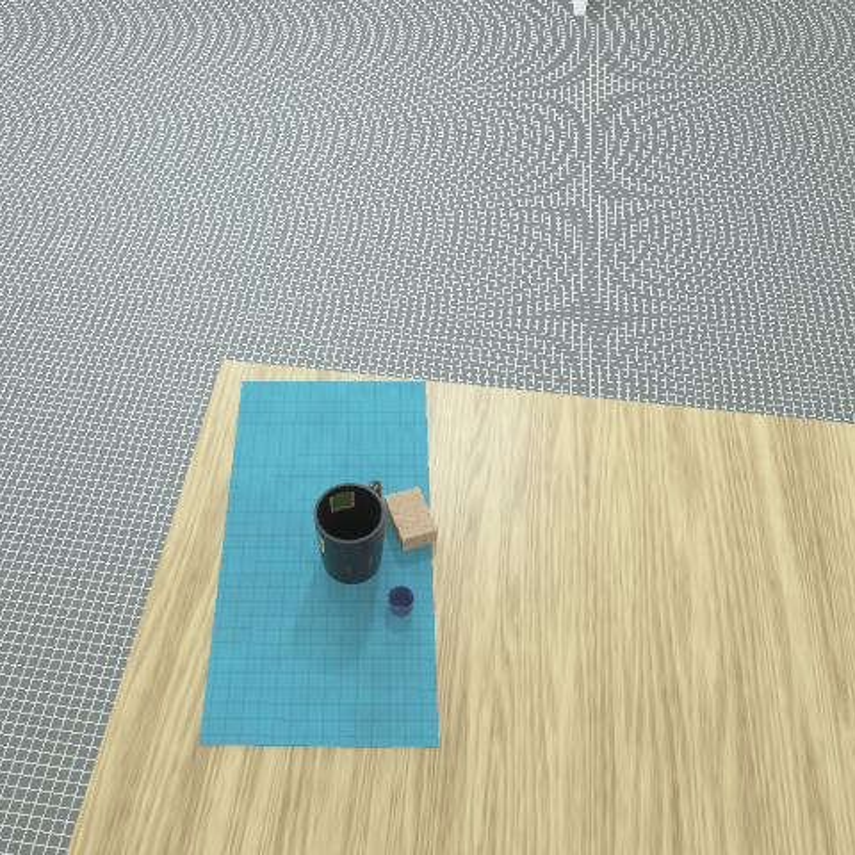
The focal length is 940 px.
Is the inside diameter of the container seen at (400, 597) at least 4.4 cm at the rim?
no

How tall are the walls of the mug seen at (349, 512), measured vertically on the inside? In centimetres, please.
9.3

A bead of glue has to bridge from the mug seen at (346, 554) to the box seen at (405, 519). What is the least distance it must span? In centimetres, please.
1.1

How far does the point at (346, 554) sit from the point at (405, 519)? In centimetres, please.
11.1

